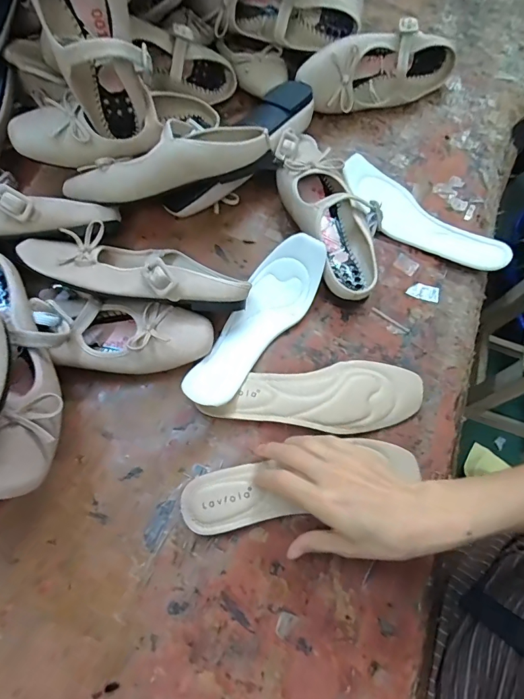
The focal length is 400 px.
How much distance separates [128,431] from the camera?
41.3 cm

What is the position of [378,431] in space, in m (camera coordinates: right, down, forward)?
(0.122, 0.087, 0.425)

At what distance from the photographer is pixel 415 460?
40.9cm

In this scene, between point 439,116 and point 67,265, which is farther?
point 439,116

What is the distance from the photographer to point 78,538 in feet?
1.222

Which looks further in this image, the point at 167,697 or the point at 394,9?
the point at 394,9

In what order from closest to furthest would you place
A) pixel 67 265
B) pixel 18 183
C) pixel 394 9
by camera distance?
1. pixel 67 265
2. pixel 18 183
3. pixel 394 9

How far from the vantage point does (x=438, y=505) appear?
0.324 meters

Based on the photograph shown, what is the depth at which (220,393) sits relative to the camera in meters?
0.409

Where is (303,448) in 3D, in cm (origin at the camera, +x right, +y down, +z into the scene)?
(3.7, 8.9, 36.2)

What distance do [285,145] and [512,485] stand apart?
0.434m

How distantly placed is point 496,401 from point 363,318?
51.8cm

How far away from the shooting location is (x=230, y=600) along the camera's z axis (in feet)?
1.183

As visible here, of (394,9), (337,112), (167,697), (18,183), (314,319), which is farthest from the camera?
(394,9)

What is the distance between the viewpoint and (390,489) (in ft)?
1.088

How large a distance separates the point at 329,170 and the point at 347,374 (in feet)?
0.861

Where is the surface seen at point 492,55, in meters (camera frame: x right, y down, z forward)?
(0.365, -0.465, 0.639)

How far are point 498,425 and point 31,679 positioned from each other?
0.991 metres

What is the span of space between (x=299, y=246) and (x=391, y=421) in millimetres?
213

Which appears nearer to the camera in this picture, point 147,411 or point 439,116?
point 147,411

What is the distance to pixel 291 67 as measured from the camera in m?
0.631

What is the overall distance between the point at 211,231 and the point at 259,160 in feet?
0.358

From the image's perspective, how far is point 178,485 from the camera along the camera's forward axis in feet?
1.301
